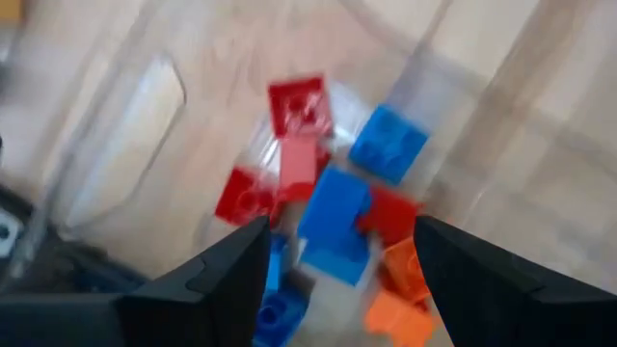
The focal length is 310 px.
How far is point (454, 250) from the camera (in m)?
0.08
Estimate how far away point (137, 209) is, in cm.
21.2
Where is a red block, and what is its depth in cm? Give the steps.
Position in the image: (299, 96)
Edges: (271, 113), (329, 105)
Size in the image = √((329 − 271)² + (113 − 105)²) = 59 px
Actual size ≈ 3.2 cm
Distance = focal length × actual size ÷ size in the image = 310 × 3.2 ÷ 59 = 16.8 cm
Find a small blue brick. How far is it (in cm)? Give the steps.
Position in the image: (390, 141)
Edges: (370, 172), (404, 120)
Size in the image = √((404 − 370)² + (172 − 120)²) = 62 px
Actual size ≈ 3.3 cm
Distance = focal length × actual size ÷ size in the image = 310 × 3.3 ÷ 62 = 16.5 cm
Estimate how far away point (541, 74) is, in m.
0.17
